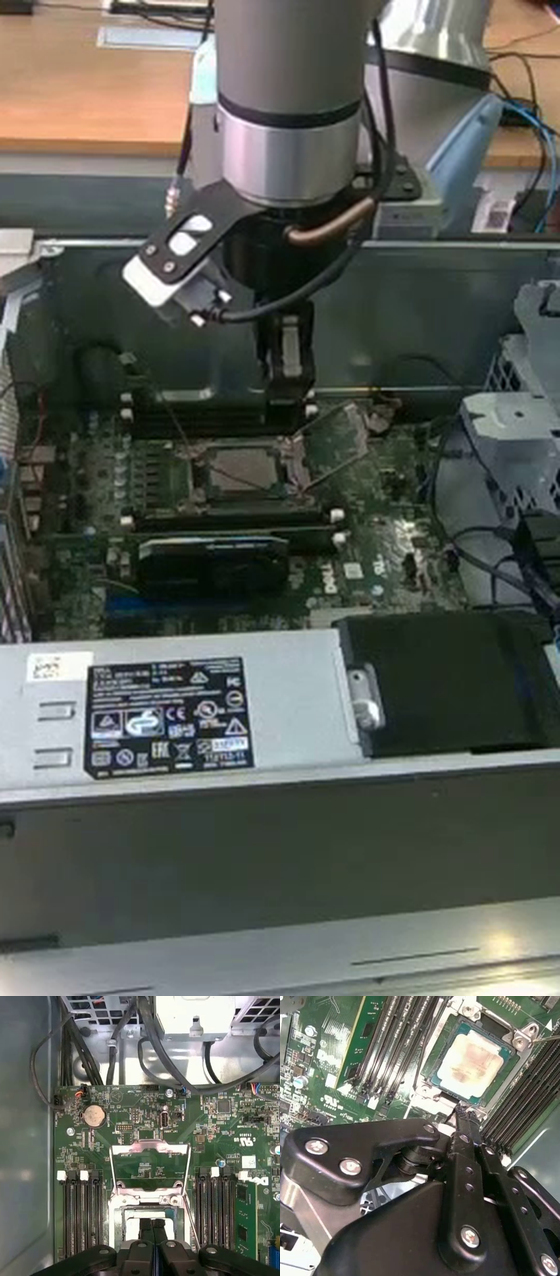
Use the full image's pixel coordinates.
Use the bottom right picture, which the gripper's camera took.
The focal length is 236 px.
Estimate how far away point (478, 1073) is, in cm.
18.8
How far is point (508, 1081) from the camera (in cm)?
20.0
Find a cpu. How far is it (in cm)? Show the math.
Position in the image: (468, 1062)
Endpoints: (456, 1093), (485, 1037)
Apparent size = sqrt((485 - 456)^2 + (1093 - 1037)^2) = 63 px
True size: about 4.9 cm
Distance = focal length * true size / apparent size = 236 * 4.9 / 63 = 18.4 cm
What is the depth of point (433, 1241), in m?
0.063
